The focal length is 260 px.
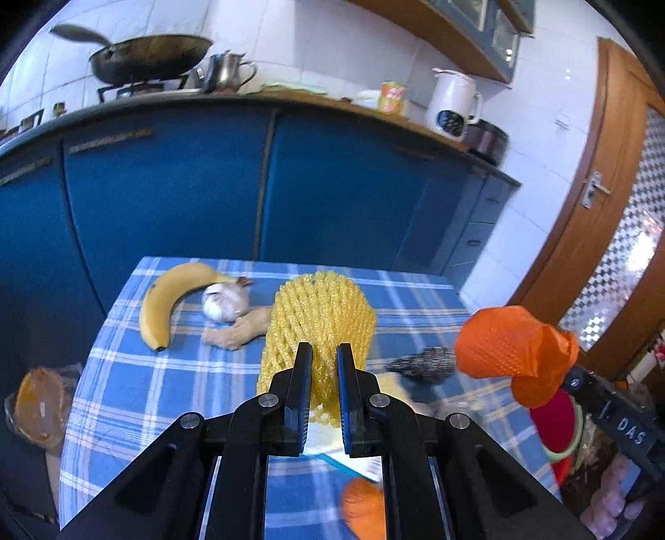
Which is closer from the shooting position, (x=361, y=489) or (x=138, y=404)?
(x=361, y=489)

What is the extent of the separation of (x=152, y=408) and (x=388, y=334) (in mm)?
289

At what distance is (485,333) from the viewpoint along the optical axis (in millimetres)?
134

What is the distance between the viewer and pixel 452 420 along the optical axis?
0.06 metres

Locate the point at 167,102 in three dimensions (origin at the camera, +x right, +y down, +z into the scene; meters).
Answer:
(-0.240, -0.274, 0.257)

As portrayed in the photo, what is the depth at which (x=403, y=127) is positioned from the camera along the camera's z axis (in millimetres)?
484

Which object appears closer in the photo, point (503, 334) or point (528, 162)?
point (503, 334)

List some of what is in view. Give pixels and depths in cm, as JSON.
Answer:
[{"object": "ginger root", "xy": [239, 330], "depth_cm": 25.8}, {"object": "garlic bulb", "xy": [222, 305], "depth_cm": 26.8}, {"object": "banana", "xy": [166, 299], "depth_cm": 25.7}]

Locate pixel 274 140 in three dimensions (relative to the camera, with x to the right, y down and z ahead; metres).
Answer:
(-0.094, -0.258, 0.402)

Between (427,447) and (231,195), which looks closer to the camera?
(427,447)

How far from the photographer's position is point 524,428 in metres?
0.23

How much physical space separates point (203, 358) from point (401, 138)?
59.4 centimetres

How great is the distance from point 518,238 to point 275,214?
1244 mm

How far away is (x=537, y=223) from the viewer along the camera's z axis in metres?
0.94

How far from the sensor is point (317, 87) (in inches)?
30.56

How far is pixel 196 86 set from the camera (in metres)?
0.55

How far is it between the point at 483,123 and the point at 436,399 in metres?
1.24

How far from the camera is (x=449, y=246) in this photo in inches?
39.02
